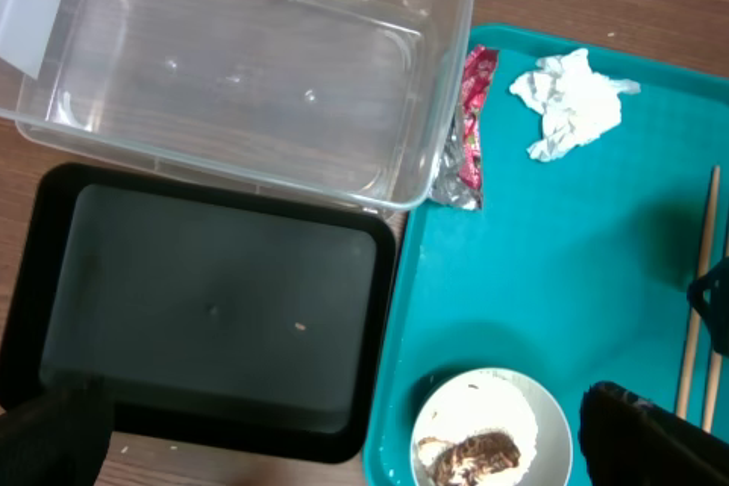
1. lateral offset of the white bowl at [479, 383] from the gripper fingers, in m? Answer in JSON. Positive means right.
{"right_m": 0.105}
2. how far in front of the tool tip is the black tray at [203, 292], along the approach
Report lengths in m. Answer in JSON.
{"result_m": 0.261}
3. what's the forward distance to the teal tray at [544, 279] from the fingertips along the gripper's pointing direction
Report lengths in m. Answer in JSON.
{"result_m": 0.285}
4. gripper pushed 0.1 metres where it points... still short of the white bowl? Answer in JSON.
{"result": true}
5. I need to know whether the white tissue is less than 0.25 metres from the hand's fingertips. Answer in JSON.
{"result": false}
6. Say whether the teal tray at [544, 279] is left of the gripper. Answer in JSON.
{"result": false}
